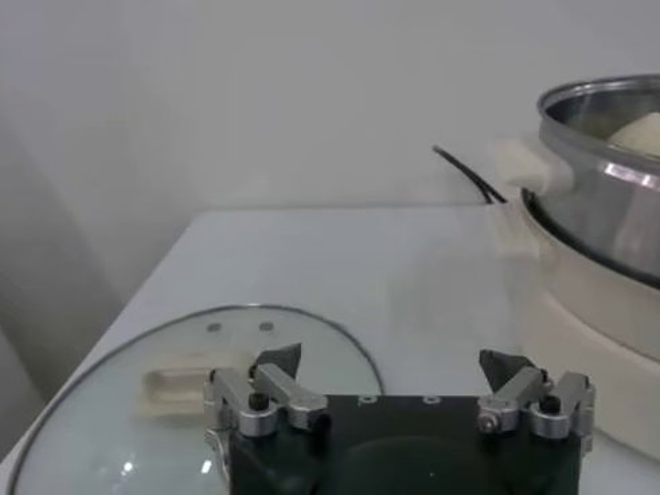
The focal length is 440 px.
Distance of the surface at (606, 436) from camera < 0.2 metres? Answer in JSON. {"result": false}
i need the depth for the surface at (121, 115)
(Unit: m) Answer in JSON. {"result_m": 0.653}
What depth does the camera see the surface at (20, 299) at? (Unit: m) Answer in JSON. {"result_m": 0.842}
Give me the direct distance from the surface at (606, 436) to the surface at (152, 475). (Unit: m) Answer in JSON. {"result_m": 0.349}
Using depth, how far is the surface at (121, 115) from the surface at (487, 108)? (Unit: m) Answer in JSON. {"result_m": 0.517}
